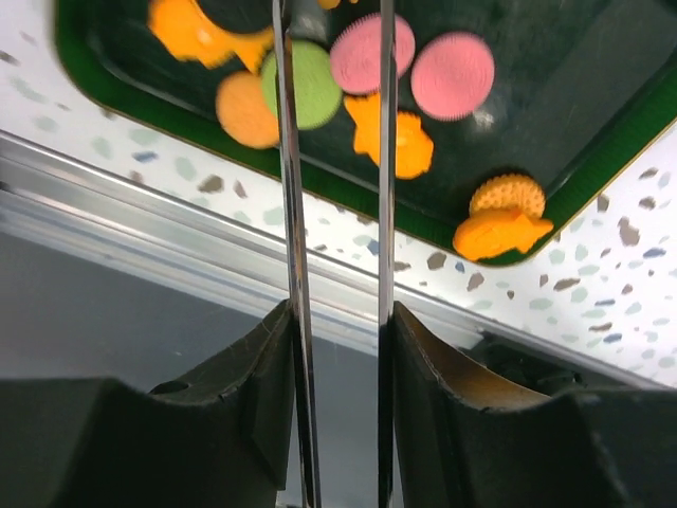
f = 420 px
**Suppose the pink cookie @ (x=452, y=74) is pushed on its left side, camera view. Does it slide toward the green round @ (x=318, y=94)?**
no

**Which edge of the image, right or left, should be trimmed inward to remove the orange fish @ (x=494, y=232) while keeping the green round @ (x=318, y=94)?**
right

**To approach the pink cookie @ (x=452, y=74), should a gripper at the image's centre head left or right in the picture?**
right

